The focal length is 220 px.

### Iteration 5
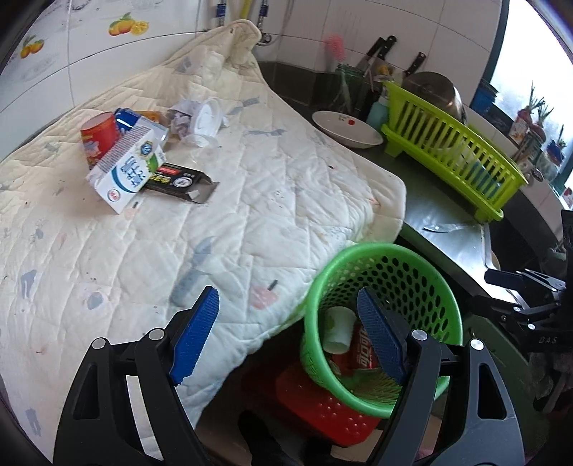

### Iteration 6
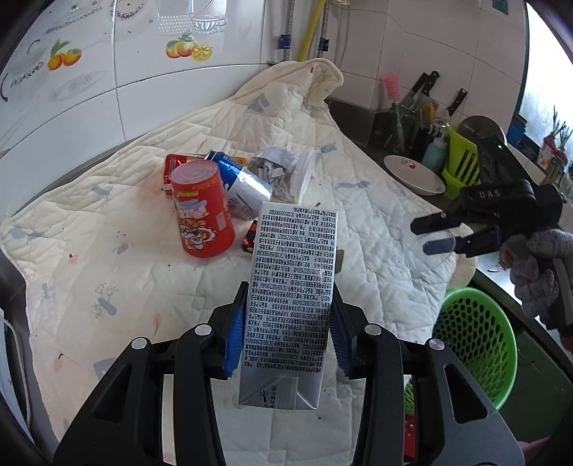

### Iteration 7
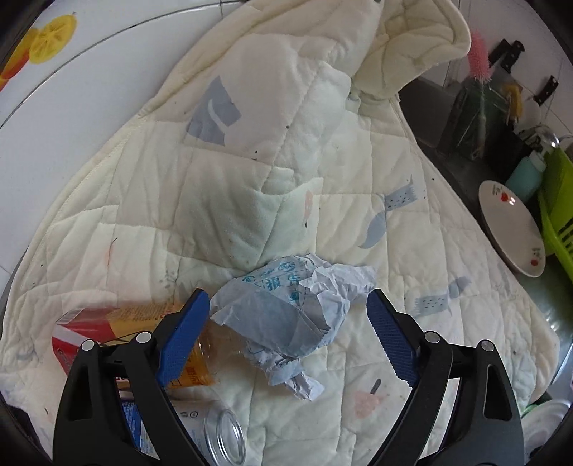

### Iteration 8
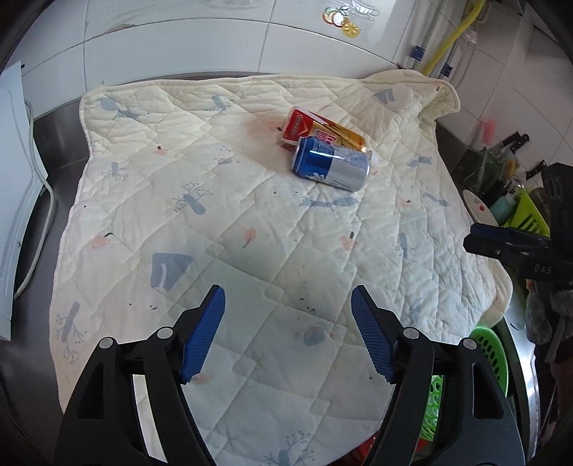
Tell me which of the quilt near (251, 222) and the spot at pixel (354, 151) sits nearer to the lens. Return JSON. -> {"estimate": "quilt near (251, 222)"}
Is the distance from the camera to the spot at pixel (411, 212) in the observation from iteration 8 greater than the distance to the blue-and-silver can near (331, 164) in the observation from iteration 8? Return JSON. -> {"estimate": true}
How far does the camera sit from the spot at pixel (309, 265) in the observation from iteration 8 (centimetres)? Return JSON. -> {"estimate_cm": 24.2}
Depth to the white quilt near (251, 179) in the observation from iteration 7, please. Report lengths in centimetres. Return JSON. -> {"estimate_cm": 12.3}
